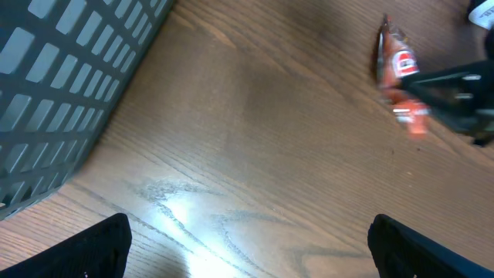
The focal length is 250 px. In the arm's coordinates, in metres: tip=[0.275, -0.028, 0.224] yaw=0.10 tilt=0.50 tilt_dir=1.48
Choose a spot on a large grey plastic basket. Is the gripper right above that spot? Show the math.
Large grey plastic basket: pixel (74, 42)
Where the gripper would land: (229, 171)
Error right in the picture ≈ -0.115 m
Error up in the picture ≈ 0.105 m
Picture right, in the arm's axes = (cos(yaw), sin(yaw)) = (cos(0.10), sin(0.10)) = (0.995, 0.100)
Picture up, in the arm's axes = (-sin(yaw), cos(yaw)) = (-0.100, 0.995)
Move = error right · picture right + error up · picture up = -0.115 · (0.995, 0.100) + 0.105 · (-0.100, 0.995) = (-0.125, 0.093) m
Goal = tip + move = (0.275, -0.028) + (-0.125, 0.093) = (0.150, 0.065) m
Length of the move = √((-0.125)² + 0.093²) = 0.156 m
Lined up (within 0.02 m)? 0.156 ≥ 0.02, so no
